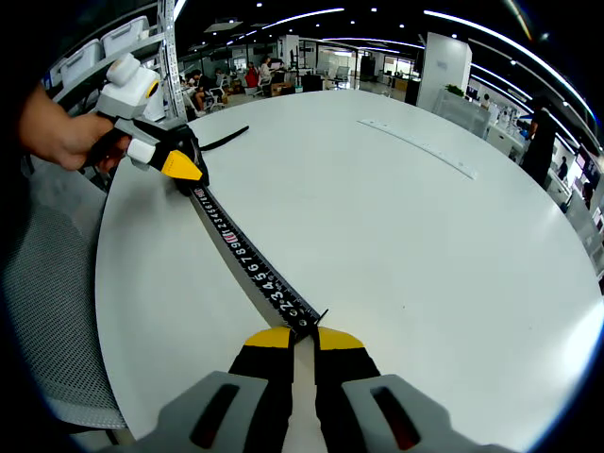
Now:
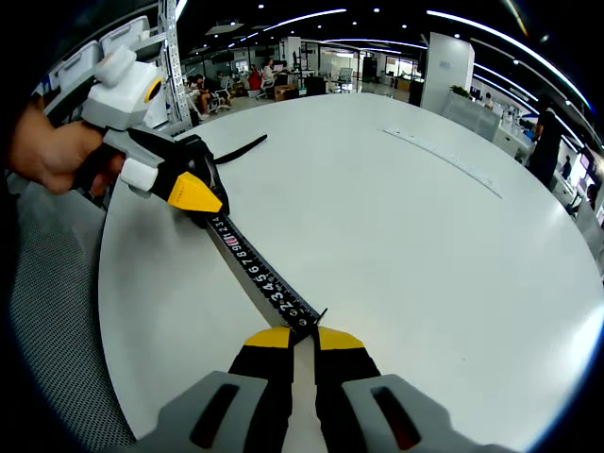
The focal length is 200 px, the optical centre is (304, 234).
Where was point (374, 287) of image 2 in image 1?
[316, 234]
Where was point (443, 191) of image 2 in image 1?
[404, 168]
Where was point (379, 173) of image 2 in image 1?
[343, 153]
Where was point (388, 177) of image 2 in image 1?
[350, 156]
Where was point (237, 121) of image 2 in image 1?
[227, 115]
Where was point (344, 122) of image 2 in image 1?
[323, 114]
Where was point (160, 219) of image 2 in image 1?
[155, 193]
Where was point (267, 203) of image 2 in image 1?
[240, 176]
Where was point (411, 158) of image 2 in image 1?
[378, 142]
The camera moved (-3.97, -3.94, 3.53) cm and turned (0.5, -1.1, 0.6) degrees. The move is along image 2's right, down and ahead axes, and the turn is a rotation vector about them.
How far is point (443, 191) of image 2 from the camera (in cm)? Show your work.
In image 1: (404, 168)
Lens distortion: too large to triangulate
Depth by eye ≈ 23.0 cm
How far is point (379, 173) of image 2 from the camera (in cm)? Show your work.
In image 1: (343, 153)
Lens distortion: too large to triangulate
Depth by eye ≈ 25.3 cm
